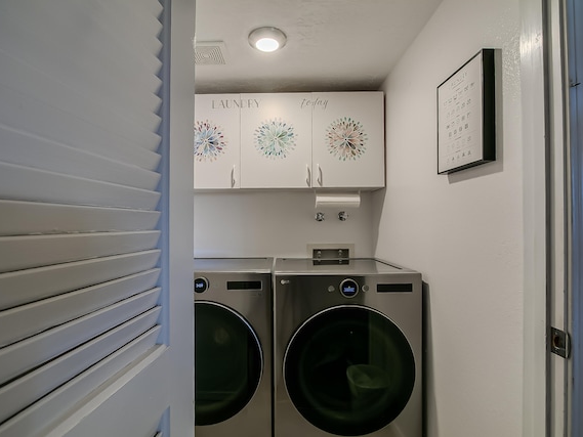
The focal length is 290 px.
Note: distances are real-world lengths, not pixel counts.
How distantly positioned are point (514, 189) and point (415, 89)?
2.72 ft

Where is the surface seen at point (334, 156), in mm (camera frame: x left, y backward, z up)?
(-271, -1838, 400)

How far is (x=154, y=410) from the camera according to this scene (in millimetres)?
506

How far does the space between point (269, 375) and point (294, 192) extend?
3.91ft

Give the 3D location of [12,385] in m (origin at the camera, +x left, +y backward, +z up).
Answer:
(0.29, -0.28, -0.17)

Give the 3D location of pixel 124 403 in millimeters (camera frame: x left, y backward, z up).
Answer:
(255, -425, -282)

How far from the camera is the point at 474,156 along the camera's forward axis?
3.17ft

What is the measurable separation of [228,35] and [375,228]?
4.93 ft

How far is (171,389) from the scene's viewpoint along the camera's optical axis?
1.88 ft

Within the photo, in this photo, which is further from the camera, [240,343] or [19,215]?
[240,343]

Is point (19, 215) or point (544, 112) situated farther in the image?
point (544, 112)

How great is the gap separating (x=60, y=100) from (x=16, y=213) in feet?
0.49

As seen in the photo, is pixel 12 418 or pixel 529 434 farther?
pixel 529 434

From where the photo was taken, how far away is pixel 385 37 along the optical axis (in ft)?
4.69

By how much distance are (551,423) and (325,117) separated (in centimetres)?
165

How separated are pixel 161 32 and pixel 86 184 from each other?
1.16ft

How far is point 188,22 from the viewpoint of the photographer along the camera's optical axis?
0.65 metres

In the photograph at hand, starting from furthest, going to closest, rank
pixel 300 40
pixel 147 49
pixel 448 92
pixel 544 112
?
pixel 300 40 → pixel 448 92 → pixel 544 112 → pixel 147 49

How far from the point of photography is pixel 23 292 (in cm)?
30

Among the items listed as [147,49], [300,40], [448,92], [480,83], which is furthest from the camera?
[300,40]

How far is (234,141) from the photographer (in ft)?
5.97

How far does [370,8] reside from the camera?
1232mm

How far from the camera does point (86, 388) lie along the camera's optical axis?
1.24 ft
